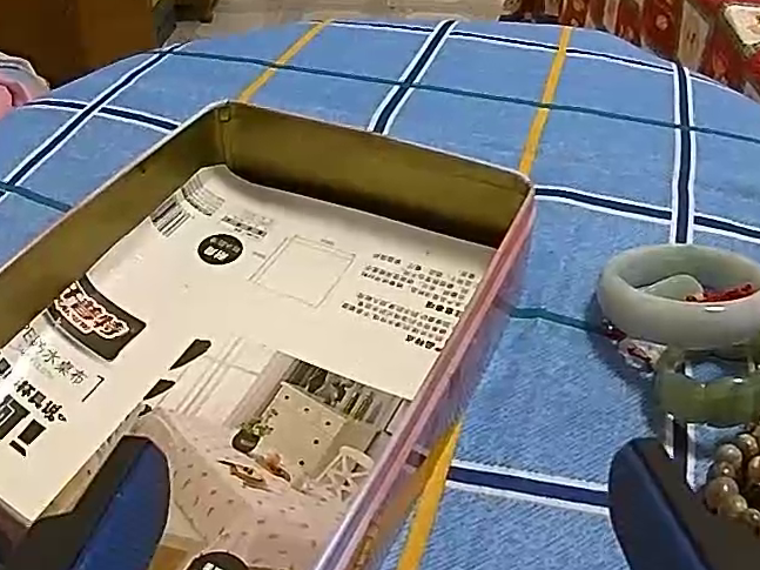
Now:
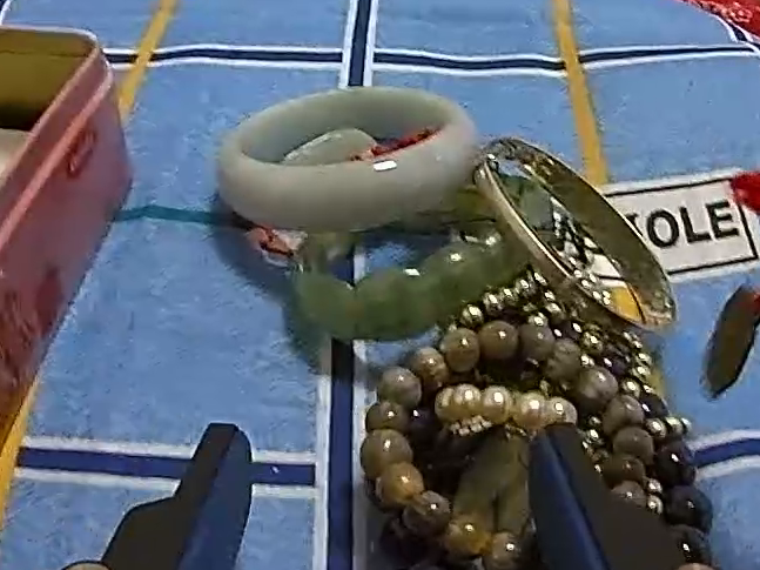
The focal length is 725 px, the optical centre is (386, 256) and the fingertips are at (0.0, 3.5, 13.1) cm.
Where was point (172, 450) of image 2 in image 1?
[568, 482]
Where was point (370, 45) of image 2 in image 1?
[691, 209]
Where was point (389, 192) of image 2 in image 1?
[721, 328]
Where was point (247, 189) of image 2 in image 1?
[623, 310]
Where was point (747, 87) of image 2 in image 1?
out of view
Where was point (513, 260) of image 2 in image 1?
out of view
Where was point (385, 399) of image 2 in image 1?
[721, 461]
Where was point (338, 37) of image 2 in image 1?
[667, 198]
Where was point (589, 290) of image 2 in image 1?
out of view
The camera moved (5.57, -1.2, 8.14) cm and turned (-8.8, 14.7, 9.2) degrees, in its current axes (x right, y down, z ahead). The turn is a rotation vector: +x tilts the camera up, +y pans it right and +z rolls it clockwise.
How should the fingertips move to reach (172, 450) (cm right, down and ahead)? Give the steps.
In image 1: (568, 482)
Lens distortion: too large to triangulate
Depth by eye ≈ 15.5 cm
Right of the camera ≈ -4.9 cm
Down from the camera ≈ 4.4 cm
Offset = (right, down, depth) − fingertips = (-4.9, 4.4, 15.5) − (0.0, 3.5, 13.1) = (-4.9, 0.9, 2.4) cm
If I closed now, would that point be between the fingertips? no
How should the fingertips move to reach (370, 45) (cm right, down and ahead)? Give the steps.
In image 1: (691, 209)
Lens distortion: too large to triangulate
Depth by eye ≈ 25.9 cm
Right of the camera ≈ -0.6 cm
Down from the camera ≈ -7.8 cm
Offset = (right, down, depth) − fingertips = (-0.6, -7.8, 25.9) − (0.0, 3.5, 13.1) = (-0.6, -11.3, 12.8) cm
If I closed now, would that point be between the fingertips? no
